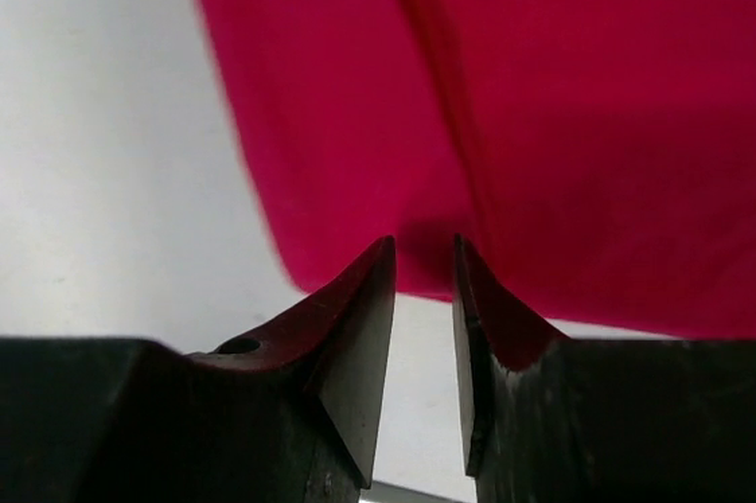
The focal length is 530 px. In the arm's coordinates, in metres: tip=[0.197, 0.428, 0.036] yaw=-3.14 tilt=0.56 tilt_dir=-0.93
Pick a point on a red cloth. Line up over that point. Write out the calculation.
Red cloth: at (589, 69)
Spot straight below the gripper: (445, 222)
Offset right in the picture ≈ 0.038 m
Offset up in the picture ≈ 0.050 m
Picture right, in the arm's axes = (cos(yaw), sin(yaw)) = (cos(-3.14), sin(-3.14)) = (-1.000, -0.002)
Picture up, in the arm's axes = (-sin(yaw), cos(yaw)) = (0.002, -1.000)
Move = offset right · picture right + offset up · picture up = 0.038 · (-1.000, -0.002) + 0.050 · (0.002, -1.000) = (-0.038, -0.050) m
New position = tip + move = (0.197, 0.428) + (-0.038, -0.050) = (0.159, 0.378) m
Distance to move = √((-0.038)² + (-0.050)²) = 0.063 m
Lined up before the move (within 0.02 m)? 0.063 ≥ 0.02, so no
